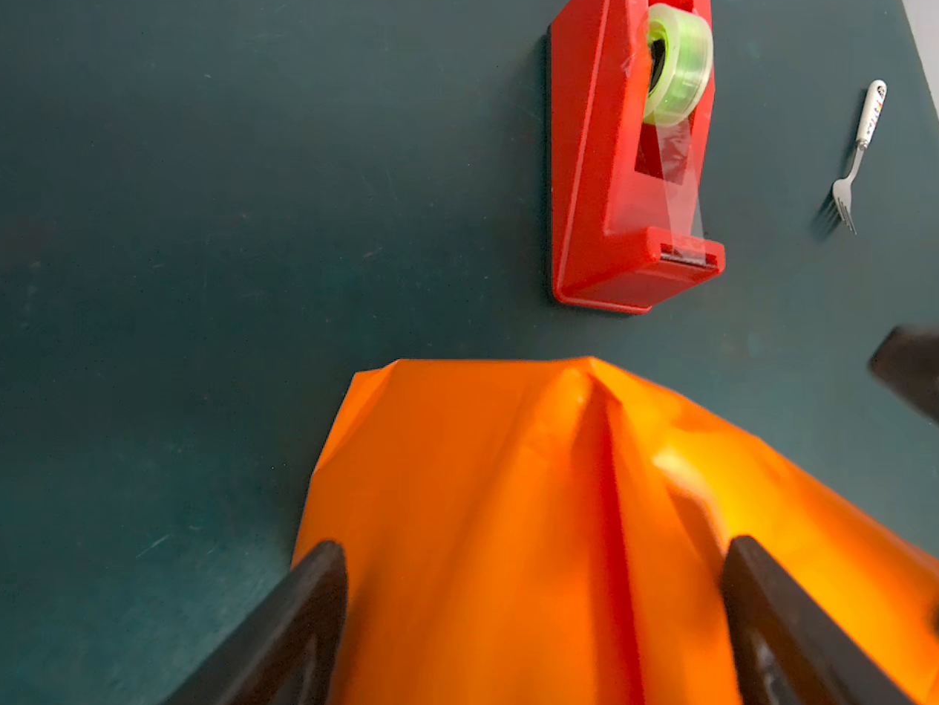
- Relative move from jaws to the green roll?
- right 7 cm, then up 8 cm, then forward 17 cm
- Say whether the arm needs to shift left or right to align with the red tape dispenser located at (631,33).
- right
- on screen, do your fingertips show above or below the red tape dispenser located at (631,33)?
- below
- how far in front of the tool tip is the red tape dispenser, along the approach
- ~18 cm
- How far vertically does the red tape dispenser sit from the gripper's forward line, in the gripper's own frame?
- up 8 cm
